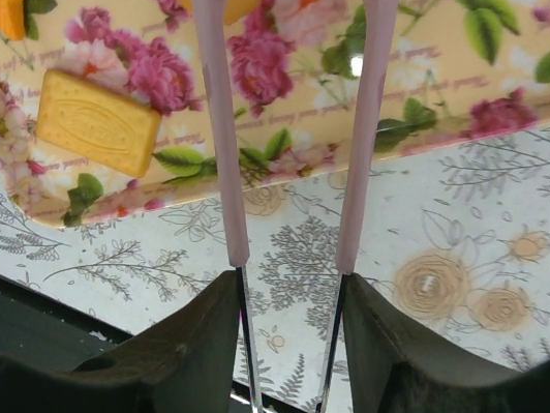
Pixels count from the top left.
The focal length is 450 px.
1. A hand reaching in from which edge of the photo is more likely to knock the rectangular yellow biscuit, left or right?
left
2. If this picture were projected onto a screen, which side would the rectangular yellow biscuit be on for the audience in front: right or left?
left
